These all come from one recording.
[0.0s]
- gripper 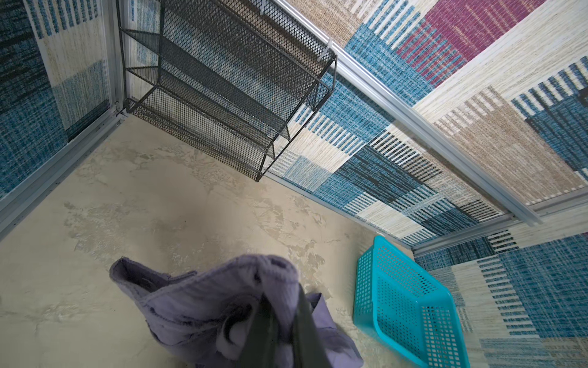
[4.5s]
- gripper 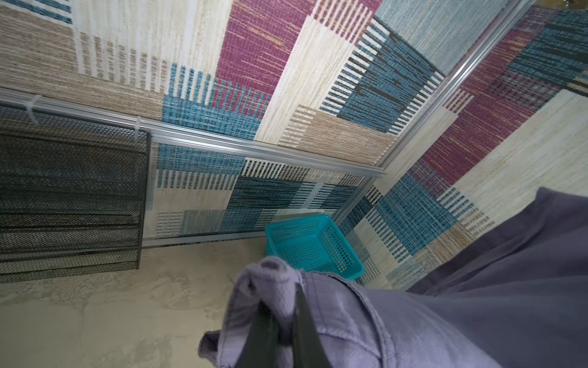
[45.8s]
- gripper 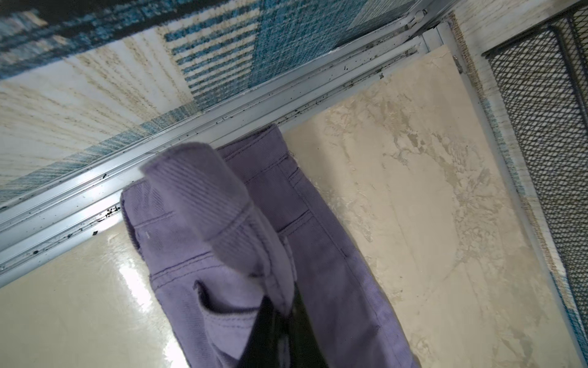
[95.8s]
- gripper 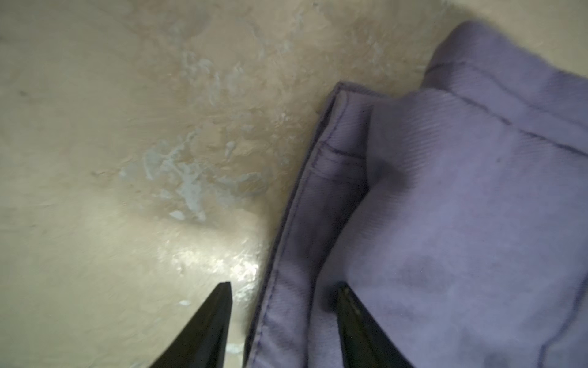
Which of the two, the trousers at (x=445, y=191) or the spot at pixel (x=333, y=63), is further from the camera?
spot at pixel (x=333, y=63)
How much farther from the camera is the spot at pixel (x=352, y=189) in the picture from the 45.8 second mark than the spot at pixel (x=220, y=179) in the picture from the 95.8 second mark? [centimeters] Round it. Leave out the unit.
13
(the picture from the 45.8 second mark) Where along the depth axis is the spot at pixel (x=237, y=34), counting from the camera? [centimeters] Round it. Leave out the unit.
16
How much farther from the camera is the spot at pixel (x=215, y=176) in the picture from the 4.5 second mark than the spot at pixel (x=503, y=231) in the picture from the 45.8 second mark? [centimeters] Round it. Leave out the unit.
29
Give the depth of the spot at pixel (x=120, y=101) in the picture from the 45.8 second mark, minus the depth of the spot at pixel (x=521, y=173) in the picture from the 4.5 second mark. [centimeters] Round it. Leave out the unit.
-39
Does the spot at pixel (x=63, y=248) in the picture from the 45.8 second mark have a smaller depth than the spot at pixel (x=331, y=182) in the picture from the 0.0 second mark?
yes
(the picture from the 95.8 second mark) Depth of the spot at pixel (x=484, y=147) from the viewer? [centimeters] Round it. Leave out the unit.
9
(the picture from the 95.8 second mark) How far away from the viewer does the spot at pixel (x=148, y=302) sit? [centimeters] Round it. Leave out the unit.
12
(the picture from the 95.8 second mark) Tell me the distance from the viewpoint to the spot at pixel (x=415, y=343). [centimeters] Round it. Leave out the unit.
11
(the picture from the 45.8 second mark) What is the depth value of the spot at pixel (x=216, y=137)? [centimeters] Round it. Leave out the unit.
25
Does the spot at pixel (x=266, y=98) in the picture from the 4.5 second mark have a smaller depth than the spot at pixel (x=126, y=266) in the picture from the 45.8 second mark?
no
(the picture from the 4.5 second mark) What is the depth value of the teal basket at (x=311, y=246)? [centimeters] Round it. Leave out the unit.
90
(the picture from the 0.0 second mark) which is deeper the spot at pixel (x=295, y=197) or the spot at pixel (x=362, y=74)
spot at pixel (x=295, y=197)
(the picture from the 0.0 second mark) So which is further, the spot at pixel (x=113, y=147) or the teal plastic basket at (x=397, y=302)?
teal plastic basket at (x=397, y=302)
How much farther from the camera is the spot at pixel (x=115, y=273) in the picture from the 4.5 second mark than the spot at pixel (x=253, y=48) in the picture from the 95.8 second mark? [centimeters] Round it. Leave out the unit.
42
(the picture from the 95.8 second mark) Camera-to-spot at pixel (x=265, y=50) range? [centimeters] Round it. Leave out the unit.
11
